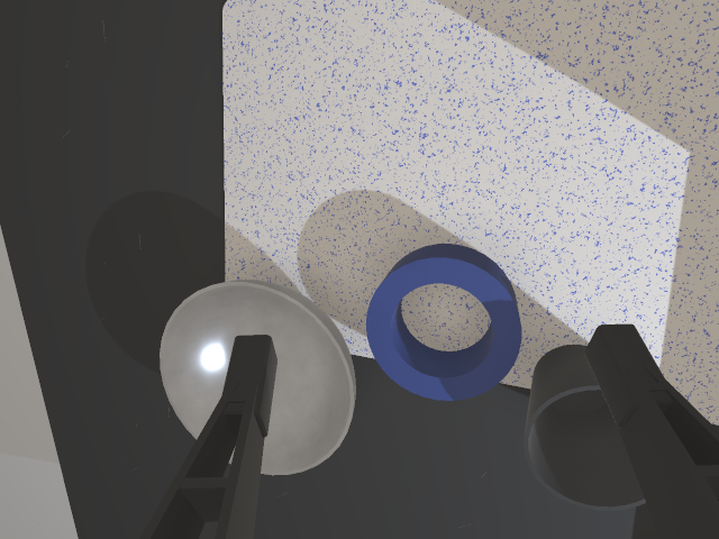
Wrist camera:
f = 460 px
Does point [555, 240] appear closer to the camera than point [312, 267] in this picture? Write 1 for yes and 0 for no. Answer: 1
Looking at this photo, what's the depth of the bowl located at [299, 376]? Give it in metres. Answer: approximately 0.440 meters
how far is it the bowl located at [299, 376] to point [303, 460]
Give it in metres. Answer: approximately 0.077 meters
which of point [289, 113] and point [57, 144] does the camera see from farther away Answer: point [57, 144]
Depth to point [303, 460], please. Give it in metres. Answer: approximately 0.396 meters
